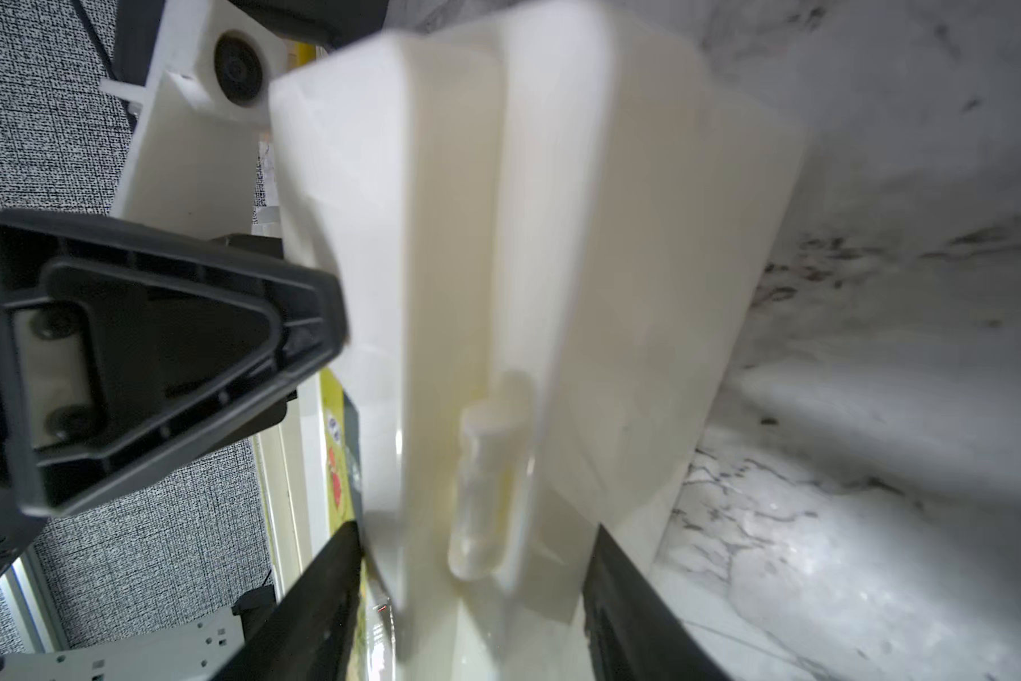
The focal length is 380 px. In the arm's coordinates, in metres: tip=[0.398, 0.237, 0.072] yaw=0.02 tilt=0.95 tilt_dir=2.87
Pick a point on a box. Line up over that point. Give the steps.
Box: pixel (531, 235)
Going straight down, the gripper lands at: (477, 550)
Offset right in the image ≈ 0.025 m
Offset up in the image ≈ 0.071 m
Image right, in the arm's axes = (cos(yaw), sin(yaw)) = (cos(0.02), sin(0.02)) = (1.000, 0.020)
Image up, in the arm's axes = (-sin(yaw), cos(yaw)) = (-0.020, 1.000)
Move = offset right × image right + offset up × image up = 0.025 × (1.000, 0.020) + 0.071 × (-0.020, 1.000) = (0.024, 0.071) m
Goal = tip + move = (0.398, 0.237) + (0.024, 0.071) = (0.422, 0.308) m
Length of the move = √(0.024² + 0.071²) = 0.075 m
Already lined up (within 0.02 m)? 0.075 ≥ 0.02, so no
